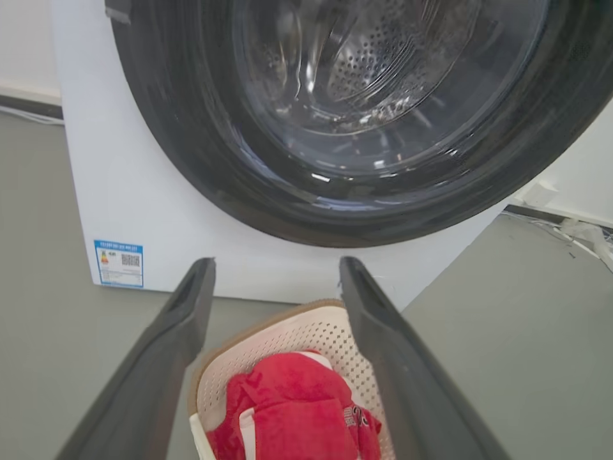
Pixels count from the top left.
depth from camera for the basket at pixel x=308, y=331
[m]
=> 0.49 m or so.
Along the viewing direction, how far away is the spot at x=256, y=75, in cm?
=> That's 32 cm.
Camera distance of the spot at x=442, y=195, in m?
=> The depth is 0.41 m.
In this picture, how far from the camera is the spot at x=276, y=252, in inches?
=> Looks like 19 in.
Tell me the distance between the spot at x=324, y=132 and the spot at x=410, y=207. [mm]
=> Around 149 mm.
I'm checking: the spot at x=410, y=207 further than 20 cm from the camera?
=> yes
